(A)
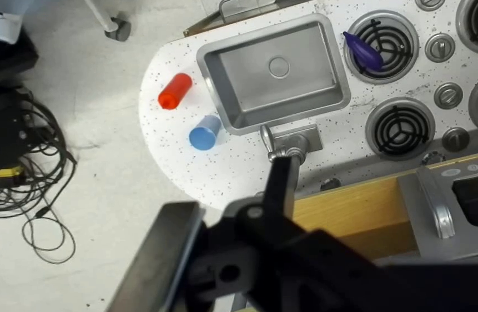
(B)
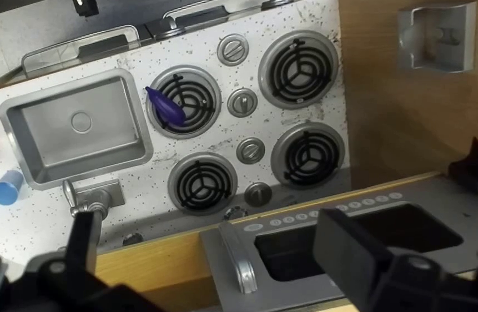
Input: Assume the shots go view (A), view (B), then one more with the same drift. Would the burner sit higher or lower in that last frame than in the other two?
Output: Lower
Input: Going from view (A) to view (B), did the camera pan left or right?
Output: Right
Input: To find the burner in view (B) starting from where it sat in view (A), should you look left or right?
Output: Left
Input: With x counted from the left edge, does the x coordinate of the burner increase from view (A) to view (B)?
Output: No
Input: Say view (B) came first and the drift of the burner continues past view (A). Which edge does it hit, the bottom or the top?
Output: The top
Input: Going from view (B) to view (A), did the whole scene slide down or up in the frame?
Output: Up
